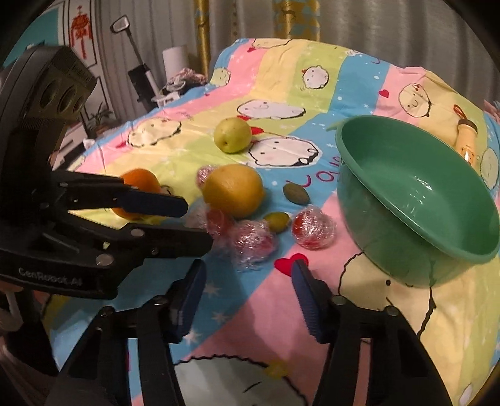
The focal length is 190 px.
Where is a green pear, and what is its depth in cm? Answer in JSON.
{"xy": [233, 135], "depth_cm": 25.3}
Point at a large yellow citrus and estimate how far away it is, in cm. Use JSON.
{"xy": [233, 190], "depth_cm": 16.3}
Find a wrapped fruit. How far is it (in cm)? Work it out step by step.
Pixel: (253, 244)
Endpoints: (245, 219), (260, 261)
Size in pixels = √((260 − 245)² + (261 − 219)²) = 45 px
Actual size ≈ 3.4 cm
Depth = focal length × actual size ÷ size in pixels = 190 × 3.4 ÷ 45 = 14.4 cm
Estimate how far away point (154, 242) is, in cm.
9.1
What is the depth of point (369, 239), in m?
0.126
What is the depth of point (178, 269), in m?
0.151
